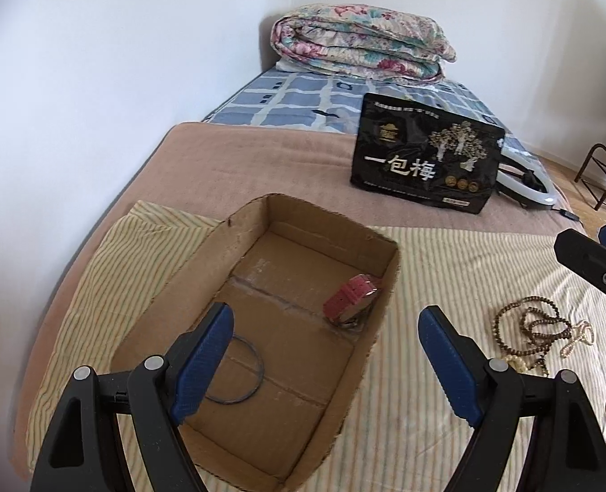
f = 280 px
[request] How far does the spot at pixel column 253, row 0 lie from the point of view of this shot?
A) 67.3 centimeters
B) 34.9 centimeters
C) 129.6 centimeters
[reply] A
[request] I'm wondering how far the spot at pixel column 510, row 264 is from the spot at pixel column 179, row 238.
A) 46.5 centimeters
B) 186.6 centimeters
C) 93.1 centimeters
[reply] A
[request] What is the depth value of the spot at pixel column 107, row 327?
A) 24.9 centimeters
B) 5.0 centimeters
C) 14.6 centimeters
D) 8.5 centimeters
[reply] A
[request] Less than 45 centimeters between the lens and the spot at pixel column 510, row 264?
A) No
B) Yes
[reply] B
[request] Could you check which is nearer to the camera, the spot at pixel column 351, row 6 or the spot at pixel column 86, row 198?
A) the spot at pixel column 86, row 198
B) the spot at pixel column 351, row 6
[reply] A
[request] distance camera the spot at pixel column 179, row 238
A) 18.1 centimeters
B) 33.5 centimeters
[reply] B
[request] The spot at pixel column 278, row 238 and the spot at pixel column 86, row 198: distance?
A) 17.9 centimeters
B) 32.1 centimeters
[reply] B
